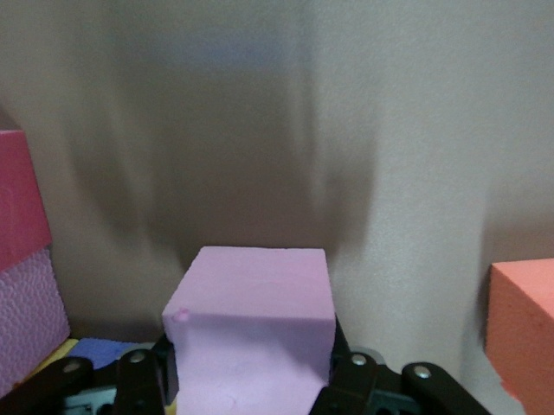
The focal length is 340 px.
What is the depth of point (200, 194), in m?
0.166
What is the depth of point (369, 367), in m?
0.109
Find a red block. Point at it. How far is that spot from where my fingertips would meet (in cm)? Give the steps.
Where the fingertips would meet: pixel (258, 337), depth ~ 16.4 cm
Red block: pixel (19, 197), depth ~ 16.0 cm
Ahead = object depth - fingertip depth = 16.0 - 16.4 = -0.4 cm
Right of the fingertips ~ -11.5 cm
Down from the fingertips ~ -6.9 cm
Straight-line distance = sqrt(ahead**2 + right**2 + down**2) = sqrt((-0.4)**2 + (-11.5)**2 + (-6.9)**2) = 13.4 cm
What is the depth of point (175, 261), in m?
0.179
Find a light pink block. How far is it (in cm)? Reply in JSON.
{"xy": [253, 332], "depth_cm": 11.5}
